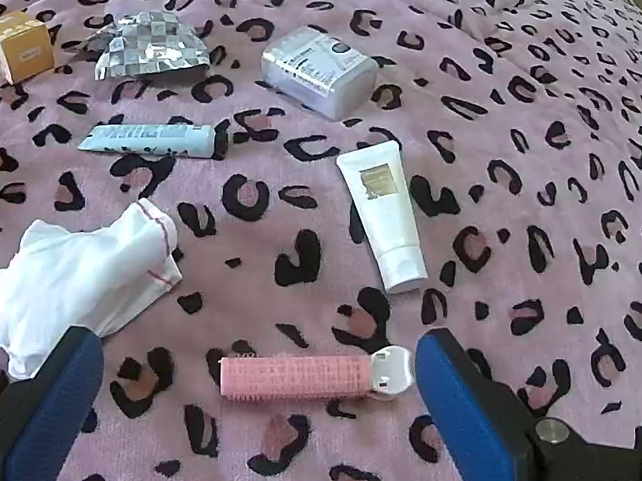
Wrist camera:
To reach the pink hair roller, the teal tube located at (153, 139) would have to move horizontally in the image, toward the right.
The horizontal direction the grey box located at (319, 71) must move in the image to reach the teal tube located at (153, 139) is left.
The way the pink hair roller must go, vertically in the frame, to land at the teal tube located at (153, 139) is up.
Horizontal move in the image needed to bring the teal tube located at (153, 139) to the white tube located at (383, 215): right.
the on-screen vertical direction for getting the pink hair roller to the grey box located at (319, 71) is up
